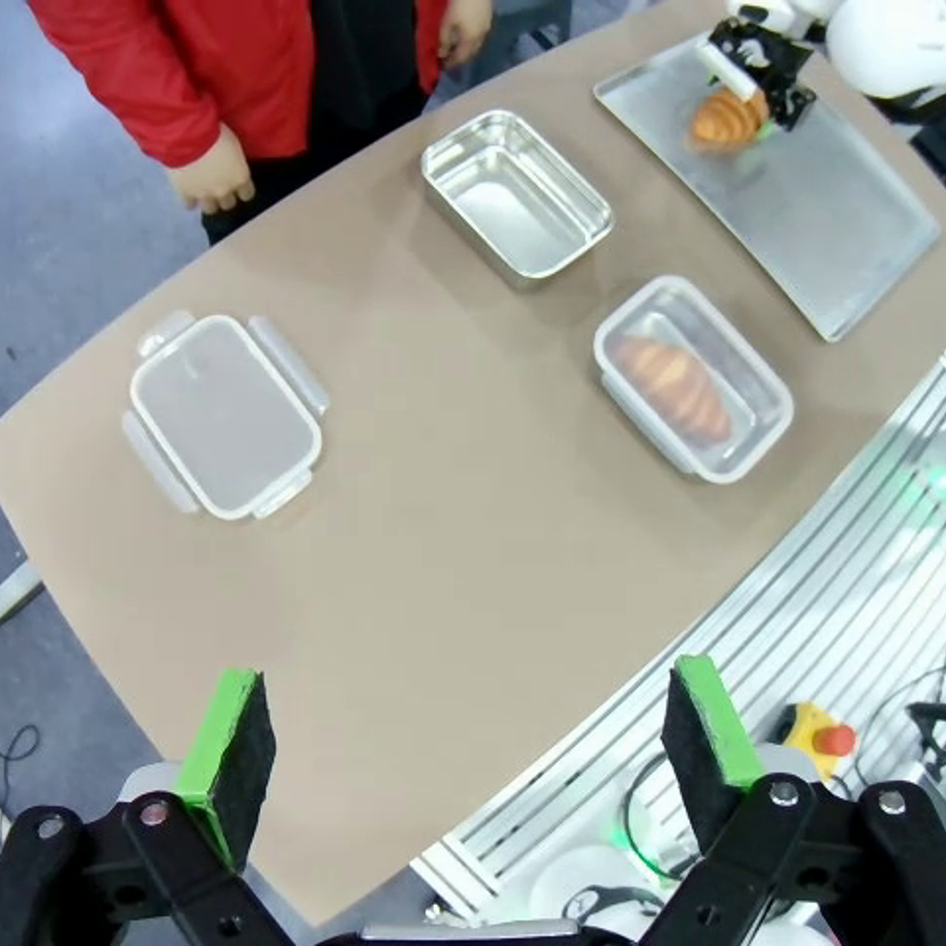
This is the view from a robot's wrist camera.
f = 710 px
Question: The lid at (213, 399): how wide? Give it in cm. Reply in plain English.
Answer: 13.5cm or so.

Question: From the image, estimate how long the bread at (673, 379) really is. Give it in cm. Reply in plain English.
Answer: Estimated 13.6cm.

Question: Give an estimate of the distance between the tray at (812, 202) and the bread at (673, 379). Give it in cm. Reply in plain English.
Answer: I get 34.7cm.

